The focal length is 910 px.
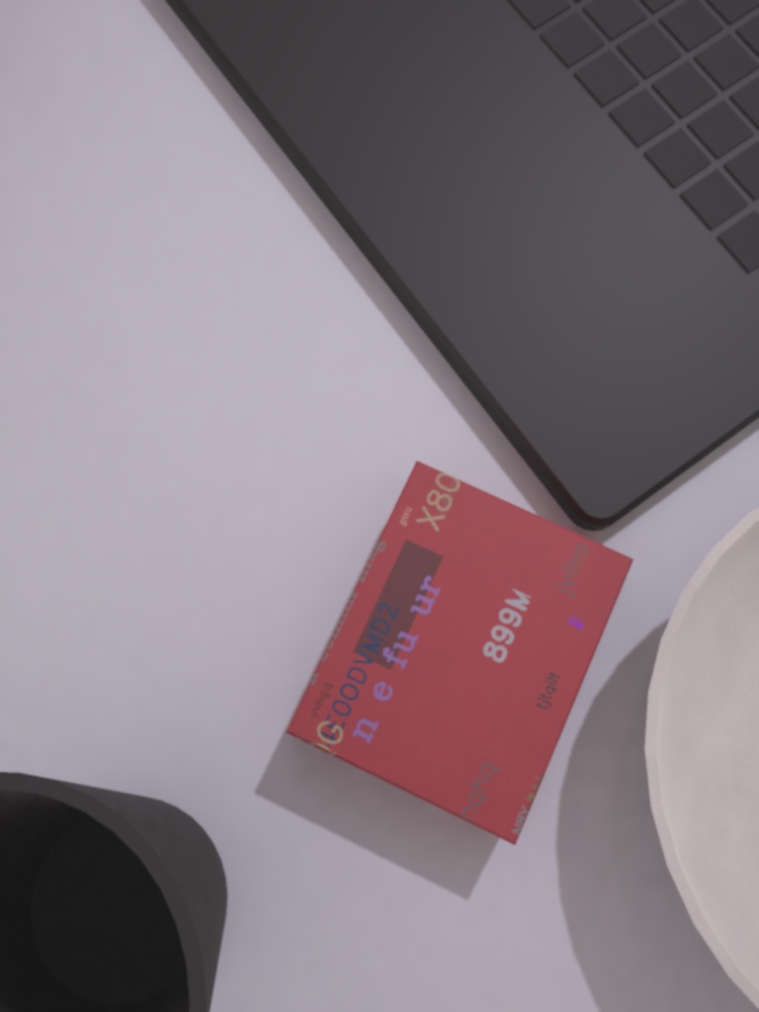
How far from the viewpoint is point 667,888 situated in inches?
10.48

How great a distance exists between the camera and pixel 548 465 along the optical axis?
0.28 m

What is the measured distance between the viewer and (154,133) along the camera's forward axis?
0.32m

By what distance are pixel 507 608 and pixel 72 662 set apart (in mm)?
133

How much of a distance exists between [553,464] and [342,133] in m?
0.13

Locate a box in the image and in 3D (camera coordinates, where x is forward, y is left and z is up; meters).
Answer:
(463, 650), at (0.255, -0.023, -0.040)

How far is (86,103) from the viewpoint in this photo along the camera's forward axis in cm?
32.5

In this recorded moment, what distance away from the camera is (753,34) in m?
0.32

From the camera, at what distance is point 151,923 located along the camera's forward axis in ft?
0.85

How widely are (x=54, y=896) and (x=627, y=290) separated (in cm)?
25.3

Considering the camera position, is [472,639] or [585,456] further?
[585,456]

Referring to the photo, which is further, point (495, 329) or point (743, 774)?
point (495, 329)

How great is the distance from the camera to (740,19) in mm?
321

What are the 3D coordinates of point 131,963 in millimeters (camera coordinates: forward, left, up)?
(257, 70, -129)

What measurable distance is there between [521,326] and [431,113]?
83mm

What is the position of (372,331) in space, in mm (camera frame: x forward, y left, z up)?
(305, 2, 58)

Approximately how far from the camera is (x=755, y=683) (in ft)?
0.90
